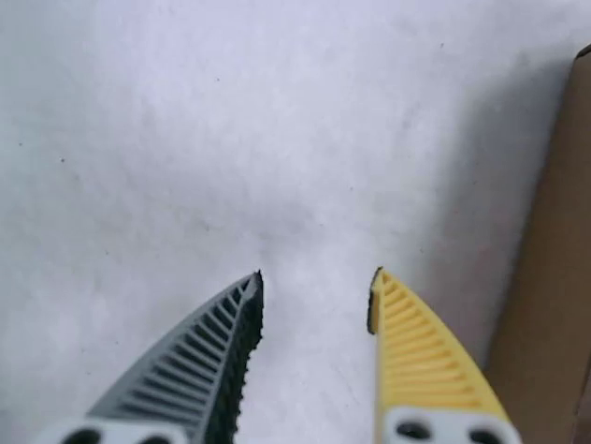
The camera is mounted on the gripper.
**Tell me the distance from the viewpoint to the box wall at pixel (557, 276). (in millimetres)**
122

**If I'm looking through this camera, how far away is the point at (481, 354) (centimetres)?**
15.2

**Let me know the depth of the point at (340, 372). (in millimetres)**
153

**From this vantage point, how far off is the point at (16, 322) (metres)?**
0.154

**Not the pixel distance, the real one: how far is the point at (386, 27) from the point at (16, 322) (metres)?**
0.171

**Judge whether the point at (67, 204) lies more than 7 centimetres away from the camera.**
Yes.

